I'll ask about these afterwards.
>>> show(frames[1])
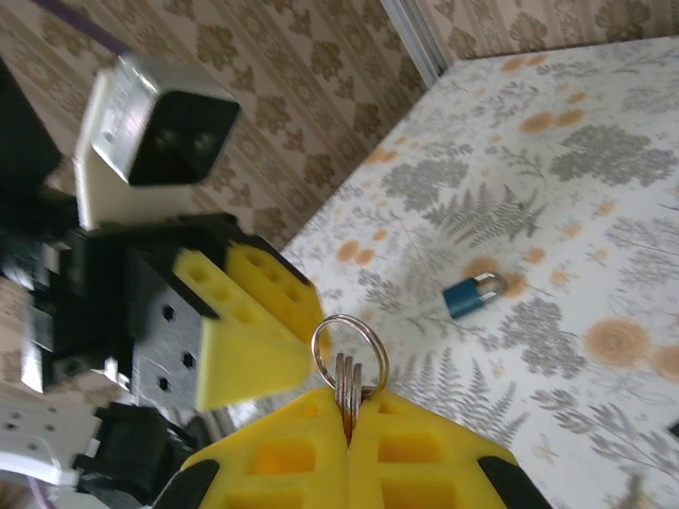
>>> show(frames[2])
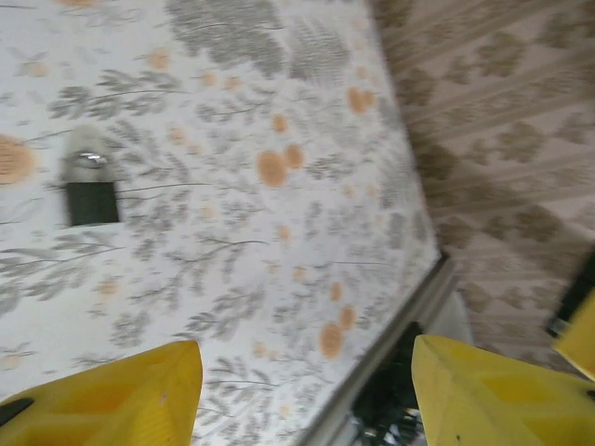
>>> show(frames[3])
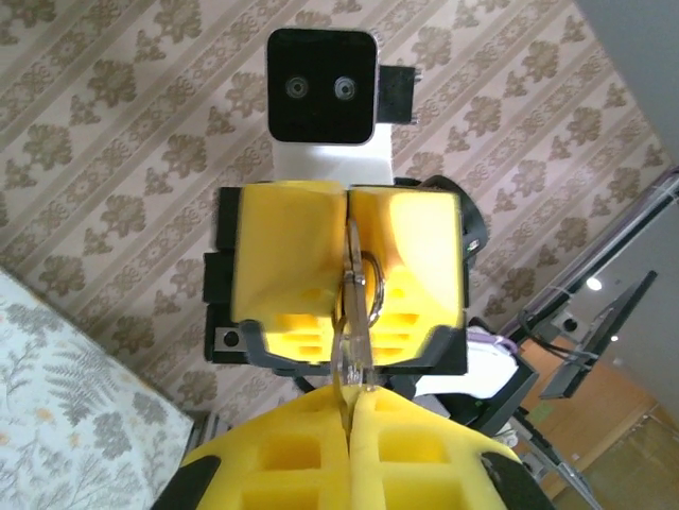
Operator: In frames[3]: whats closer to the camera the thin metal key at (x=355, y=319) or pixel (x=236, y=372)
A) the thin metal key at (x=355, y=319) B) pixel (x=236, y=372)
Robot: A
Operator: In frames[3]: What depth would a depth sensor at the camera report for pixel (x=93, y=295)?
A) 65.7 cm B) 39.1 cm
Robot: A
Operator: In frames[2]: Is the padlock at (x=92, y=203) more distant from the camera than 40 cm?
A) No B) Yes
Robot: A
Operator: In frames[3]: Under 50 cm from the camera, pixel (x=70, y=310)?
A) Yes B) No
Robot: B
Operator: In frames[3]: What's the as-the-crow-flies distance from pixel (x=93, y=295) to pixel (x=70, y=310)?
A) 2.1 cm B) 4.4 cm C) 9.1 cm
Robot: B
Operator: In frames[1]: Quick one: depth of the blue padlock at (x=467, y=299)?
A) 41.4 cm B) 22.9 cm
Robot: A
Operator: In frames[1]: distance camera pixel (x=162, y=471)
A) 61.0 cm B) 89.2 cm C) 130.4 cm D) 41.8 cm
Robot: D
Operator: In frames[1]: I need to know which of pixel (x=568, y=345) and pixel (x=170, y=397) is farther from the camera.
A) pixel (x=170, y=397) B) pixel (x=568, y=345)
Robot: B
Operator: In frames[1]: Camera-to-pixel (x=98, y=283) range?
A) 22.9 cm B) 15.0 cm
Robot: B
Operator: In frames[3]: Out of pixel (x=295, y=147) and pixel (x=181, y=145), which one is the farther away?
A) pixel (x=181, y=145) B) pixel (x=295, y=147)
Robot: A
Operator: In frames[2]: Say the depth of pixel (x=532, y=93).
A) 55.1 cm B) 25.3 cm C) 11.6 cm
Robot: A
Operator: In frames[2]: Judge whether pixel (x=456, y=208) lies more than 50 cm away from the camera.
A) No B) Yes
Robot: B
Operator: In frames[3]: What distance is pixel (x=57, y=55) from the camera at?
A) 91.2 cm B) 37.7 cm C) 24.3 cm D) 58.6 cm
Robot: D
